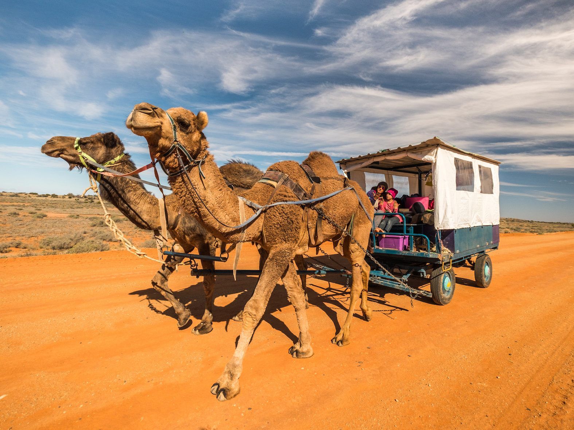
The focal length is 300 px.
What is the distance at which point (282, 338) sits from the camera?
16.2ft

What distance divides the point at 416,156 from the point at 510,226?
149 ft

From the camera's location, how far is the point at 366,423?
3049mm

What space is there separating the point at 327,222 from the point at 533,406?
3.15 m

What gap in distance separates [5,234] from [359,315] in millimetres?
19729

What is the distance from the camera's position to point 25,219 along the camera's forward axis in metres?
23.4

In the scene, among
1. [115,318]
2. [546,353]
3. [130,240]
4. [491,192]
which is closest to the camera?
[546,353]

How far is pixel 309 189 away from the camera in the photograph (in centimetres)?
429

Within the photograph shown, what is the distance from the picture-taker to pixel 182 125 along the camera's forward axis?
2.99 metres

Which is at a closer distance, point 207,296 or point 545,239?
point 207,296

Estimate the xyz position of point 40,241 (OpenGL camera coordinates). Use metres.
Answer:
(-11.76, -1.27, -14.41)

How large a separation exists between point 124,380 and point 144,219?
2.28m

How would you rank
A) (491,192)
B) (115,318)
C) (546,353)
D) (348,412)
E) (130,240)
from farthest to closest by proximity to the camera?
(130,240)
(491,192)
(115,318)
(546,353)
(348,412)

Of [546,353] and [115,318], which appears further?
[115,318]

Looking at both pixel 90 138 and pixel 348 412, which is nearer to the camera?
pixel 348 412

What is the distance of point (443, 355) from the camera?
4422 millimetres

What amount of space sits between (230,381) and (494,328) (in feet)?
15.8

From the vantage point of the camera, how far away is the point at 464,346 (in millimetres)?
4707

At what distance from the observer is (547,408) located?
131 inches

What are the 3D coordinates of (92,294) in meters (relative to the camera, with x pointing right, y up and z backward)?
(-4.48, -1.82, -6.93)

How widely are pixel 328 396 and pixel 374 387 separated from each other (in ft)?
1.99

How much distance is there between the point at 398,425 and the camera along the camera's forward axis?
304cm

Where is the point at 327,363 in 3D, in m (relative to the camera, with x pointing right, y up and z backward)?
(0.56, -2.04, -4.13)
